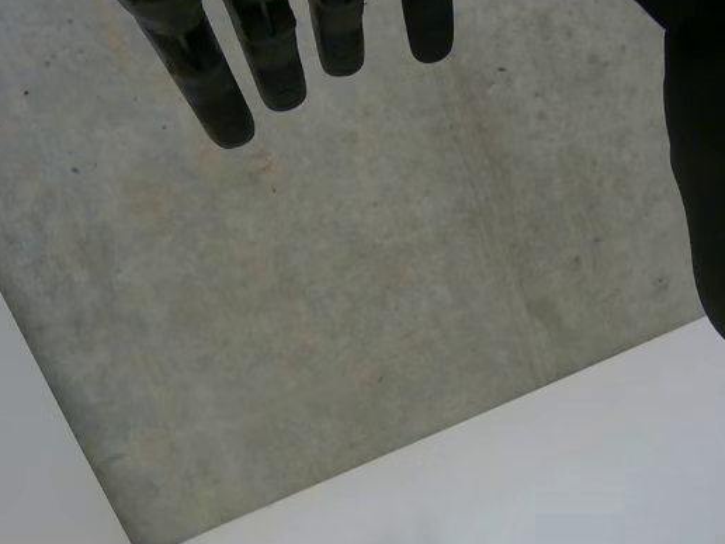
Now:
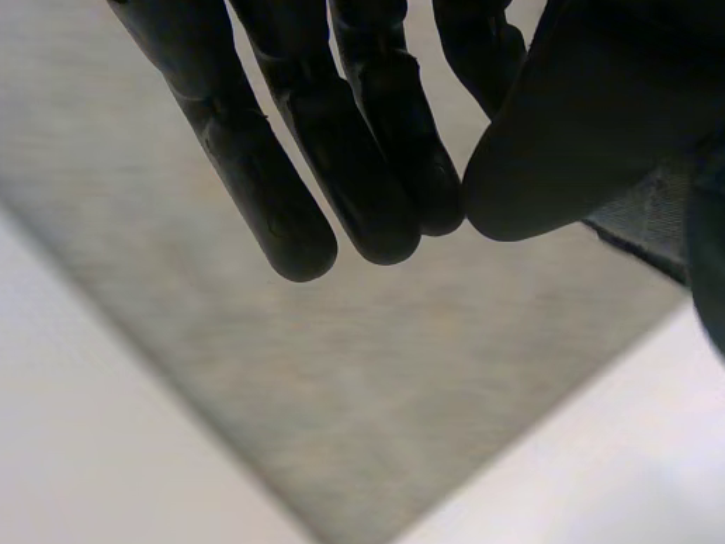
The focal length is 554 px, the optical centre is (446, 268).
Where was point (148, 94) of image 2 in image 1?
[110, 115]
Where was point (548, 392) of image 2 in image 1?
[356, 449]
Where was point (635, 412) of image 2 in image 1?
[411, 484]
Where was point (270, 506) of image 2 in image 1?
[91, 484]
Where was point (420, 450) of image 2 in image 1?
[239, 468]
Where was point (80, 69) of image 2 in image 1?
[56, 73]
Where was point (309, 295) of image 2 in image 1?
[191, 320]
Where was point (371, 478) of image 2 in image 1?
[190, 481]
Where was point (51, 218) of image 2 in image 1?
out of view
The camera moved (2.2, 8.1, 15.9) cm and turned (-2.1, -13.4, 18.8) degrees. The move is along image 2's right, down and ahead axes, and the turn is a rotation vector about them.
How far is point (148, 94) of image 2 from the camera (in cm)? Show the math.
In image 1: (110, 115)
Lens distortion: small
Corrected for the turn = (110, 115) rotated by (2.1, 13.4, -18.8) degrees = (234, 197)
Disparity in y = 197 − 94 = 103 px
Pixels from centre = 197 − 268 = -71 px
Depth = (focal length × move down − pixels from centre × move ahead) ÷ disparity = (554 × 8.1 − (-71) × 15.9) ÷ 103 = (4487.4 − (-1128.9)) ÷ 103 = 5616.3 ÷ 103 = 54.5 cm
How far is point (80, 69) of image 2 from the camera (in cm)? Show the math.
In image 1: (56, 73)
Lens distortion: small
Corrected for the turn = (56, 73) rotated by (2.1, 13.4, -18.8) degrees = (183, 178)
Disparity in y = 178 − 69 = 109 px
Pixels from centre = 178 − 268 = -90 px
Depth = (focal length × move down − pixels from centre × move ahead) ÷ disparity = (554 × 8.1 − (-90) × 15.9) ÷ 109 = (4487.4 − (-1431)) ÷ 109 = 5918.4 ÷ 109 = 54.3 cm
